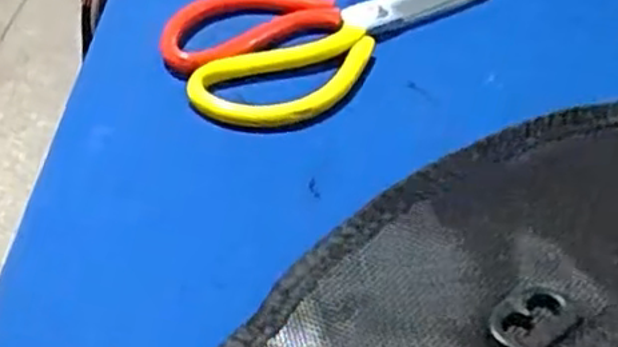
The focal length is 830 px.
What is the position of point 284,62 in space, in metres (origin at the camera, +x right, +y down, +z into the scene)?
(-0.015, -0.062, 0.471)

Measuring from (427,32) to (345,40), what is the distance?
0.053 meters

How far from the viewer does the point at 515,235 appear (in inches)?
15.28

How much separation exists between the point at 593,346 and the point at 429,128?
15.6cm

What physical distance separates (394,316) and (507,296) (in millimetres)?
49

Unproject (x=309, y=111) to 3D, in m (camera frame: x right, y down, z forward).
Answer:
(-0.001, -0.032, 0.444)

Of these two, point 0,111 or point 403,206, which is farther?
point 0,111

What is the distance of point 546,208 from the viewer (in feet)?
1.316

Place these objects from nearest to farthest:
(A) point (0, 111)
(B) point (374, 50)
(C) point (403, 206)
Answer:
(C) point (403, 206), (B) point (374, 50), (A) point (0, 111)

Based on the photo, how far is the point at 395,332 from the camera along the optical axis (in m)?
0.345

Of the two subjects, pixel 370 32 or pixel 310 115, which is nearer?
pixel 310 115

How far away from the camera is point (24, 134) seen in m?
1.499

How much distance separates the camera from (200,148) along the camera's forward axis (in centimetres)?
43.2

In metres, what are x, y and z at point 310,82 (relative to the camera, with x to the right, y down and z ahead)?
(-0.001, -0.049, 0.463)

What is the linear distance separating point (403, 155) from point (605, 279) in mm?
115

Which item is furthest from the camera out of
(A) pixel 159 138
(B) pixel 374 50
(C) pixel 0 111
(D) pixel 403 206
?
(C) pixel 0 111

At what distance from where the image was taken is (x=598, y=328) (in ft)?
1.185

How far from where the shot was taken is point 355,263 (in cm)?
36.8

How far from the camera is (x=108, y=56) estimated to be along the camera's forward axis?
46.4 cm

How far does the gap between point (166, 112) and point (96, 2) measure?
13.4cm

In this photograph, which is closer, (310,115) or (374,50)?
(310,115)

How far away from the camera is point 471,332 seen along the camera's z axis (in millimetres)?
350

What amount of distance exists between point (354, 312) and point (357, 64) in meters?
0.172
